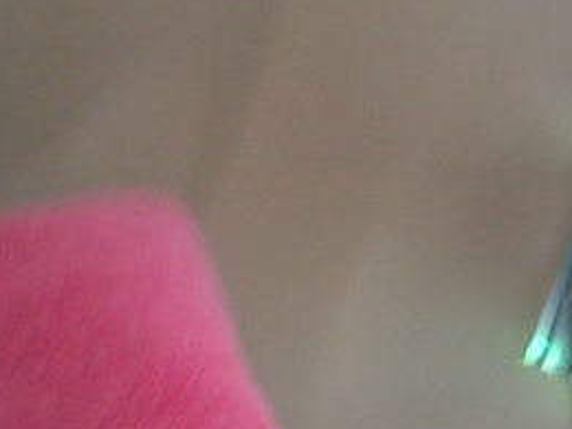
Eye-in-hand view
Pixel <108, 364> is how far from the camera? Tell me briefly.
It's 6.4 in away.
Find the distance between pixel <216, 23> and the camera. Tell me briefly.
It's roughly 15.2 in from the lens.
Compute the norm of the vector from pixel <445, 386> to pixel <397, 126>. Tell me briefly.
Best guess: 6.3 in.
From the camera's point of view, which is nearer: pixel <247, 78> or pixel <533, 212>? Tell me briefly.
The nearer one is pixel <247, 78>.
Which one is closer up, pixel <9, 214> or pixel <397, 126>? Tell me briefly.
Pixel <9, 214> sits closer.
